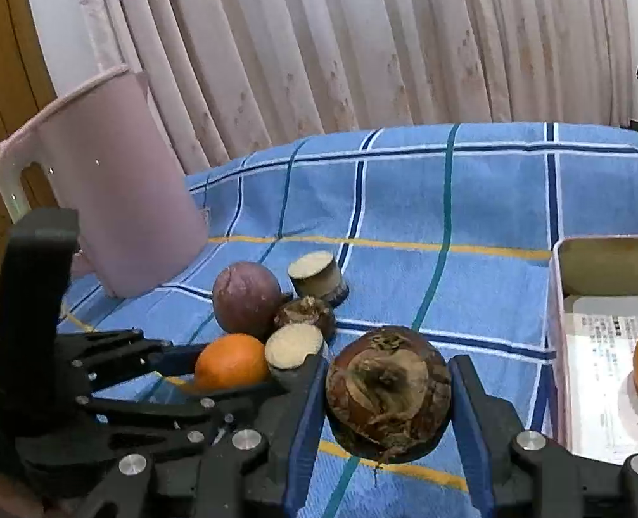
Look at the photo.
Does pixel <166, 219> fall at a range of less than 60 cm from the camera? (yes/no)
yes
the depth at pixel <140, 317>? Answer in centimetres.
32.7 cm.
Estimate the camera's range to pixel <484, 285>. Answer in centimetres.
Looks like 22.7 cm.
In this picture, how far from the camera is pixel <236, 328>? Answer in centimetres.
Somewhere near 23.7 cm.
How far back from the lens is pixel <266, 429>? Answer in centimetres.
It's roughly 8.6 cm from the lens.
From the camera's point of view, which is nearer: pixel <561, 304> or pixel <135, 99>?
That's pixel <561, 304>.
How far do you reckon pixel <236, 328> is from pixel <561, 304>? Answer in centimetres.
18.2 cm or so.
